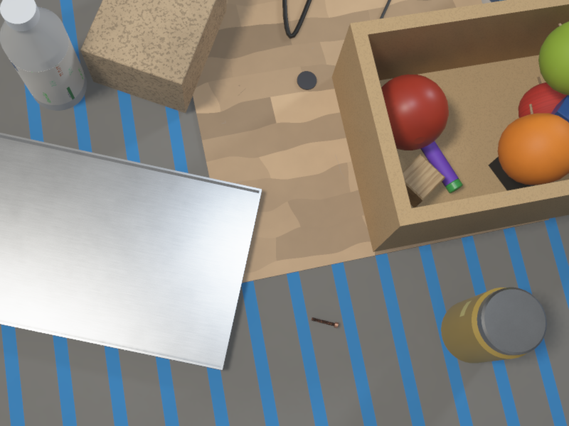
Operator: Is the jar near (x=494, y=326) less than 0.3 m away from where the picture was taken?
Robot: nope
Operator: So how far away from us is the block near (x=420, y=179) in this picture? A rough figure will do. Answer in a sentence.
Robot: Looking through the camera, the block near (x=420, y=179) is about 0.74 m away.
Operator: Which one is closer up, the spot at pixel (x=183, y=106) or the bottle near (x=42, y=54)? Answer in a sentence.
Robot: Comparing how far the spot at pixel (x=183, y=106) and the bottle near (x=42, y=54) are from the camera, the nearer is the bottle near (x=42, y=54).
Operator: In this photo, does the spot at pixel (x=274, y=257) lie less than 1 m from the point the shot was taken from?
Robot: yep
